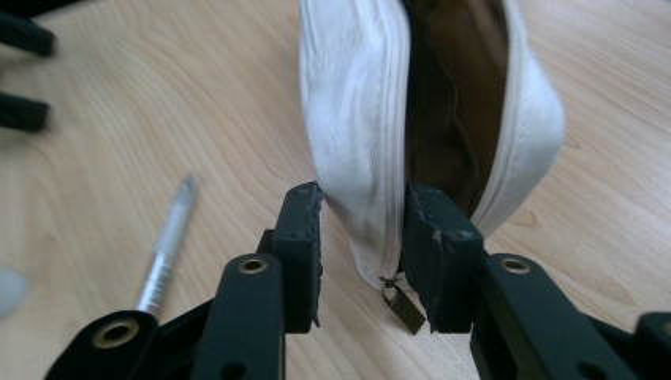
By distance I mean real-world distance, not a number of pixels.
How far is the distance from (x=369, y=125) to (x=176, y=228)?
5.72 inches

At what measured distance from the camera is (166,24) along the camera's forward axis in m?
0.313

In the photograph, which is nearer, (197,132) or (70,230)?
(70,230)

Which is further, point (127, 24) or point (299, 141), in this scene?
point (127, 24)

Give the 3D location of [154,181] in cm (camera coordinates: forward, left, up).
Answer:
(21.4, 11.2, 0.5)

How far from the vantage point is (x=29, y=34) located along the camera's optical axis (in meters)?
0.277

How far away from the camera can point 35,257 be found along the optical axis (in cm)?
19.1

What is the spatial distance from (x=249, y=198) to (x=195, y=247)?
0.040 m

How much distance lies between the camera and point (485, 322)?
7.0 centimetres

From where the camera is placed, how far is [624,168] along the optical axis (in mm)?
196

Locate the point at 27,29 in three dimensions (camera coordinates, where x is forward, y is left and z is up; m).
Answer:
(0.276, 0.247, 0.129)

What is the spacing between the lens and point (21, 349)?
164mm

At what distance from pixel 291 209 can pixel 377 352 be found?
0.099 metres

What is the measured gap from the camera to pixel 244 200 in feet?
0.662

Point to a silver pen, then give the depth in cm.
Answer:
[170, 238], 18.8 cm

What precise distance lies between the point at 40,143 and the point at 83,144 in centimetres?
3.3

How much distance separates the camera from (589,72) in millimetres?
241

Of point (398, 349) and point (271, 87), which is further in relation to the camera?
point (271, 87)

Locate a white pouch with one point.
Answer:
(348,103)
